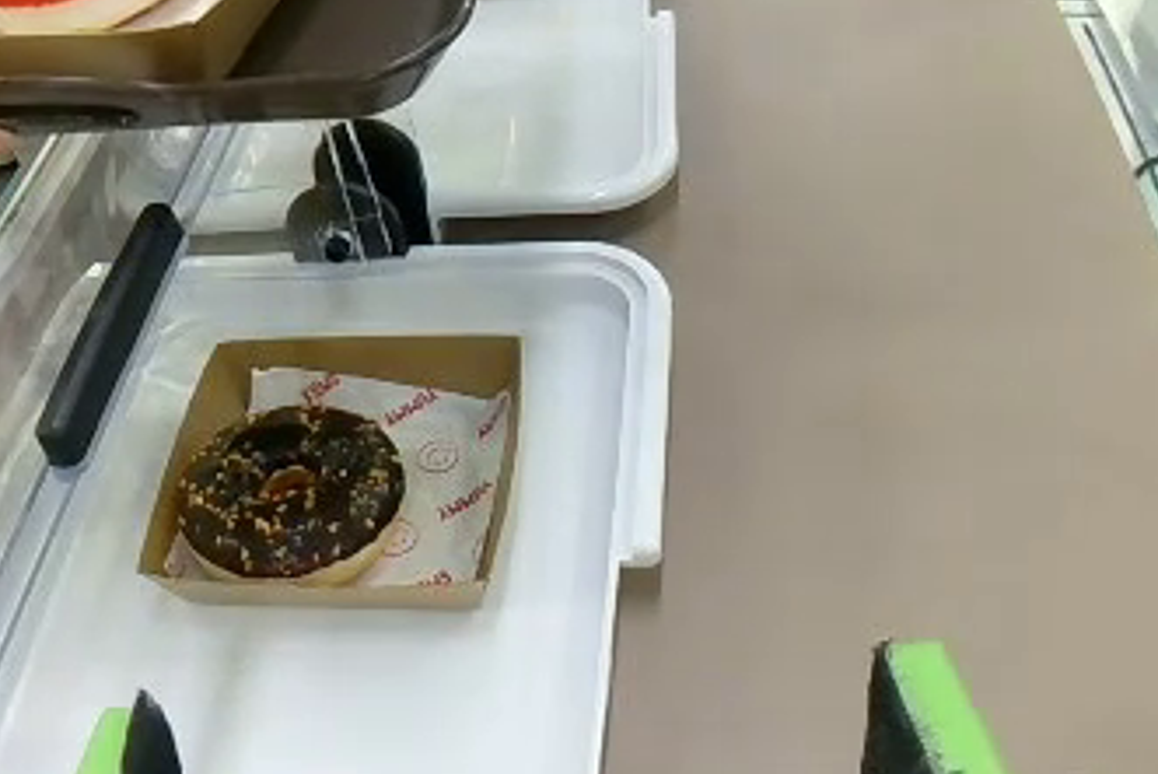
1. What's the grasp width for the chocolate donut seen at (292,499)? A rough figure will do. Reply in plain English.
Around 9 cm, I'd say.
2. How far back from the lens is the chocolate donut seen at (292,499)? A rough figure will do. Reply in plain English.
51 cm, roughly.
